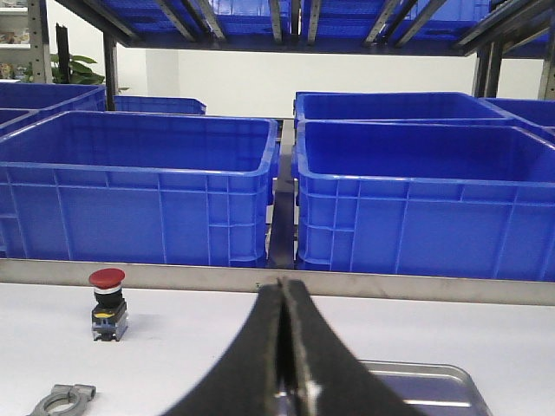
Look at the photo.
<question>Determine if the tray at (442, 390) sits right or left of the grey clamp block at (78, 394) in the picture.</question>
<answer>right</answer>
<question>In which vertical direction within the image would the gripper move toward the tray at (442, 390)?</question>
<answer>down</answer>
